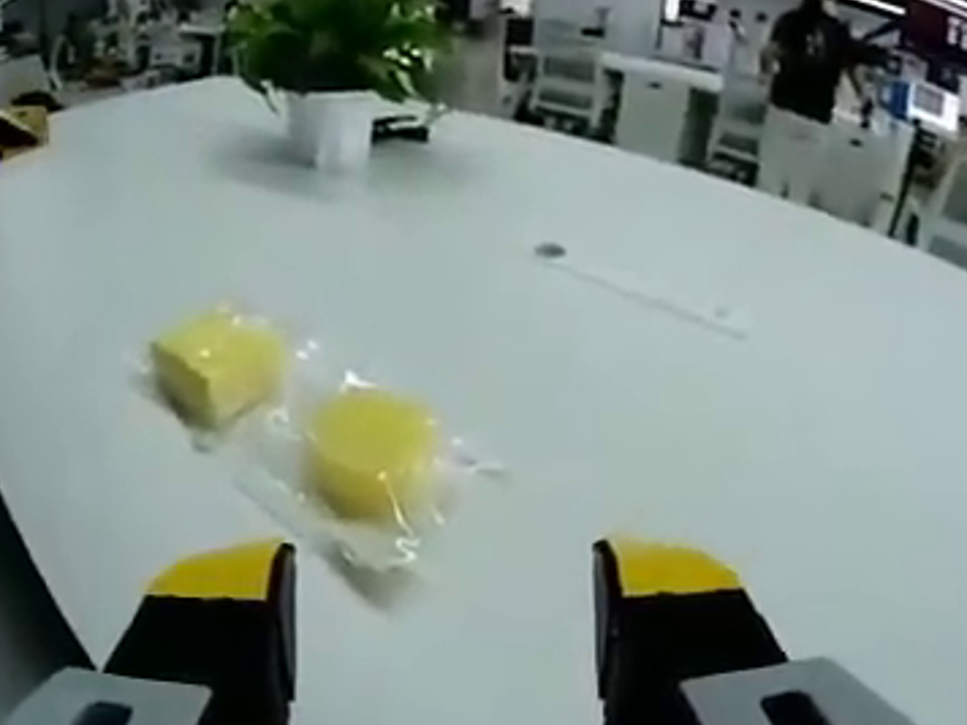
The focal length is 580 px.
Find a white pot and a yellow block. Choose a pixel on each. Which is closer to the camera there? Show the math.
White pot: pixel (332, 120), depth ≈ 86.1 cm
Yellow block: pixel (368, 438), depth ≈ 33.0 cm
Depths: 33.0 < 86.1
Closer: yellow block
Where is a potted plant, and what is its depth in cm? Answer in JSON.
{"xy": [338, 44], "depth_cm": 77.7}
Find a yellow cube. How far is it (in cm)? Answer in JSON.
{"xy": [224, 359], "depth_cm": 38.3}
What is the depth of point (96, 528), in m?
0.286
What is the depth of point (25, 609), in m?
0.223
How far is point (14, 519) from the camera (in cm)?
27.4
